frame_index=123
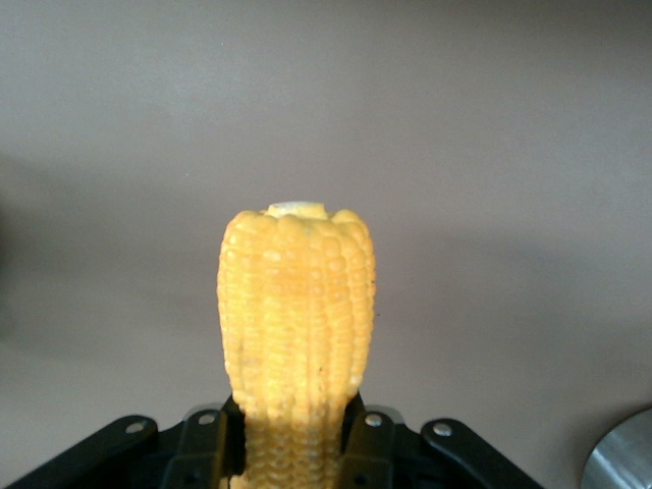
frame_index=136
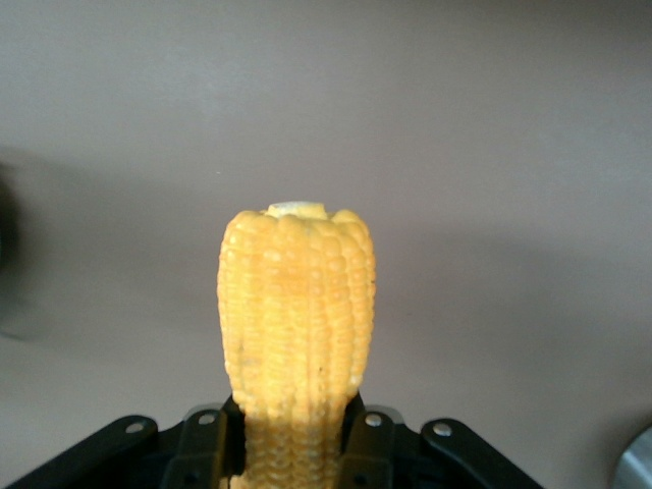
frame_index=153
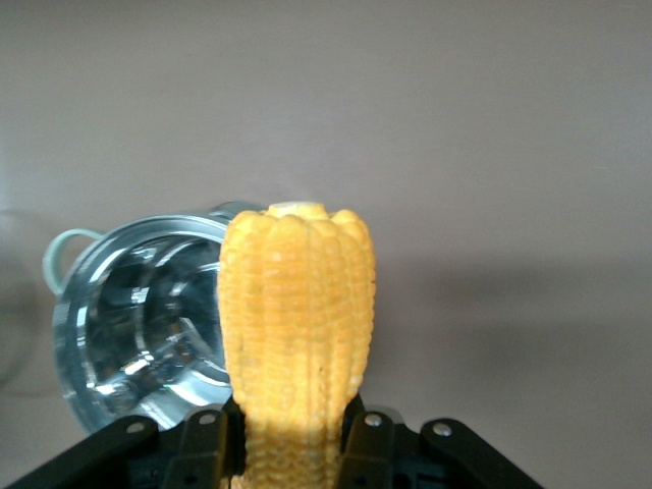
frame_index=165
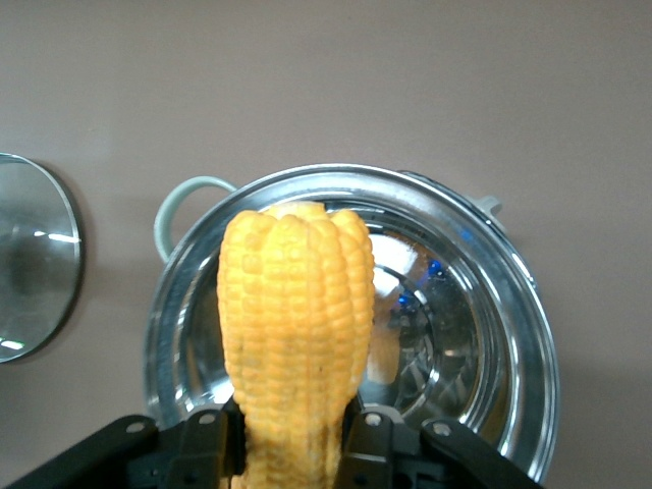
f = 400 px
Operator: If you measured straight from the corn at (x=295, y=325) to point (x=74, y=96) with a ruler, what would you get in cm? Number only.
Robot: 48.5
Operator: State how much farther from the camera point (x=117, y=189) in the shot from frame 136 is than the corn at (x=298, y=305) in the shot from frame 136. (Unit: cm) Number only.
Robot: 35.7
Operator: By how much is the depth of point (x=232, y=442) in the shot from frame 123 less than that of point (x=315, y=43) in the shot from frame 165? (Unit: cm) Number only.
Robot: 25.8
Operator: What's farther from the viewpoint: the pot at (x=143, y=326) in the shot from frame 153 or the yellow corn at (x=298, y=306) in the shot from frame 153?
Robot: pot
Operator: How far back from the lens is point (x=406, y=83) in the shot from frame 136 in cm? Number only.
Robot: 40.8
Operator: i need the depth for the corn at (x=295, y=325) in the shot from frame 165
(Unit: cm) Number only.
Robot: 11.7
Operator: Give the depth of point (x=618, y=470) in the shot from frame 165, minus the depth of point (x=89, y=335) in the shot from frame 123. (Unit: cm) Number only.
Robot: -22.4
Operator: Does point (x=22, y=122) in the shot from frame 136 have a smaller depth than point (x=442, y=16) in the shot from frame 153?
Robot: no
